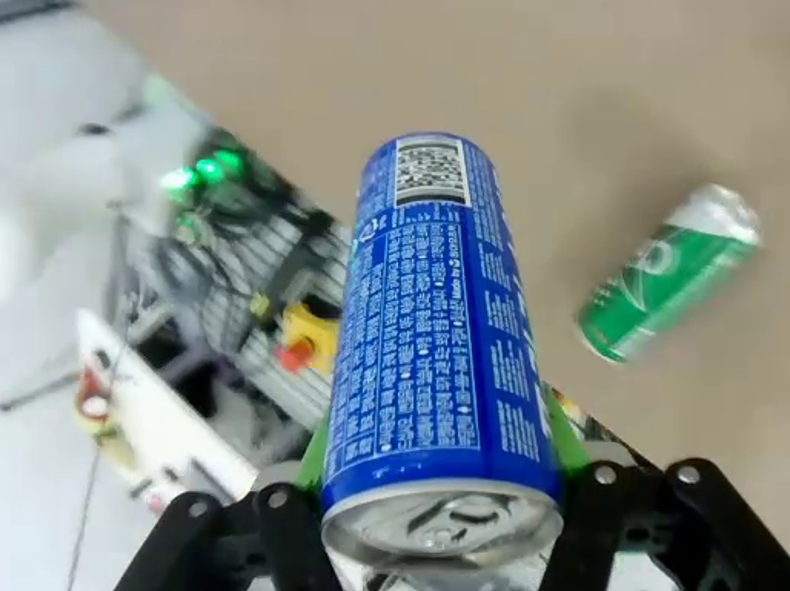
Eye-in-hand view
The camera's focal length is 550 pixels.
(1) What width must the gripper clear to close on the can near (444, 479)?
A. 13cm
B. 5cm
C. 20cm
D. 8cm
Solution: B
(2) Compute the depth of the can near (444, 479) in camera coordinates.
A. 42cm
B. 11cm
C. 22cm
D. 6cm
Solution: B
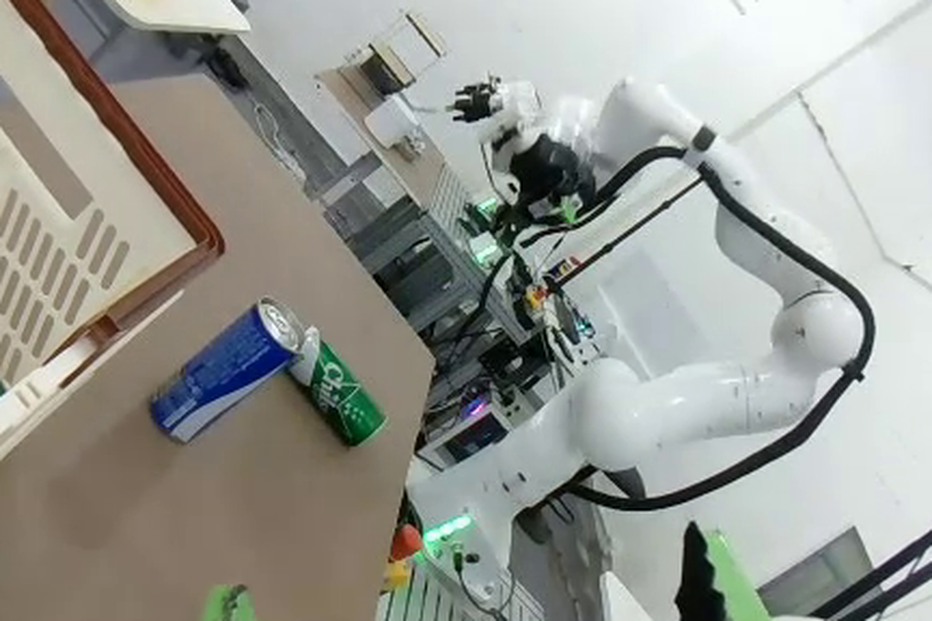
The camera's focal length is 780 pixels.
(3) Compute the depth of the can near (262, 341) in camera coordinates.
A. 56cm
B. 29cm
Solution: A
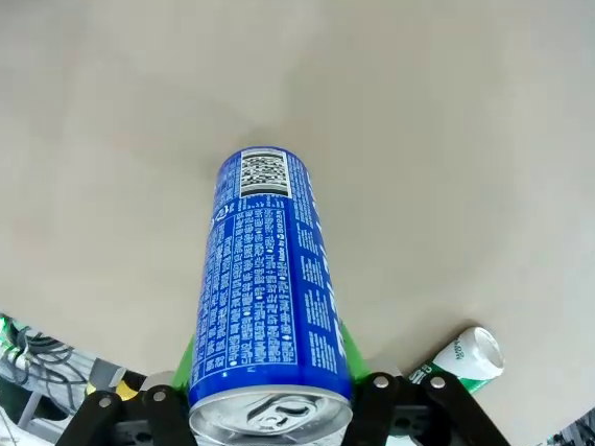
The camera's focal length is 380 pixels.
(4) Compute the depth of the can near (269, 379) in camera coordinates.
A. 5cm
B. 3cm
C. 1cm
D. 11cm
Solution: D
